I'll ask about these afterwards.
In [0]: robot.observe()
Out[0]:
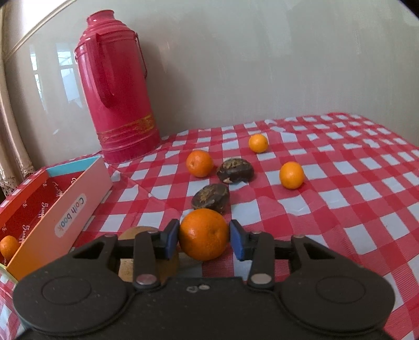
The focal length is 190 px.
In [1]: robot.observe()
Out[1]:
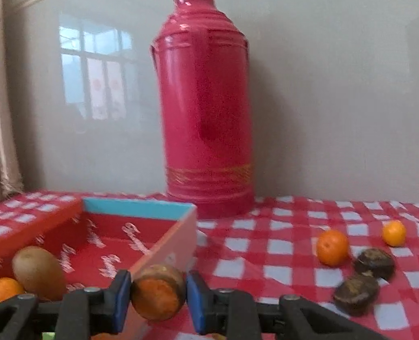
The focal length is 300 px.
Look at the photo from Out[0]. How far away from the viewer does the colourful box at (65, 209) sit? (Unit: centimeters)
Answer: 19.3
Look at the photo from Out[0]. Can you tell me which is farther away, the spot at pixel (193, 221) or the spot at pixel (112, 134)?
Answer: spot at pixel (112, 134)
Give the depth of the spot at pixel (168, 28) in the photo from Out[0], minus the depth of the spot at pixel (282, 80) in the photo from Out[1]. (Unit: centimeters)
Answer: -15.2
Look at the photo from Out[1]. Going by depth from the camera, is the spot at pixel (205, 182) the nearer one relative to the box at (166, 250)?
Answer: no
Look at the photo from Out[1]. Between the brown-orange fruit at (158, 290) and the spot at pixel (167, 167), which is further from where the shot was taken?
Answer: spot at pixel (167, 167)
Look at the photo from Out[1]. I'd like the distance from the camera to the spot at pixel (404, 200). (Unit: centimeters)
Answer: 50.0
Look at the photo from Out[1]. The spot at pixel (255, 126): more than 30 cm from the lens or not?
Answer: yes
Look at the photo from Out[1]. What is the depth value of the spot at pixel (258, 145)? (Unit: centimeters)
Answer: 56.3
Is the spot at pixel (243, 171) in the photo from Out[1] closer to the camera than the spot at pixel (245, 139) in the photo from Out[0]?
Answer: no
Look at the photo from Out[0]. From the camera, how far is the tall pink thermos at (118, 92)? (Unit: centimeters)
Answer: 33.0
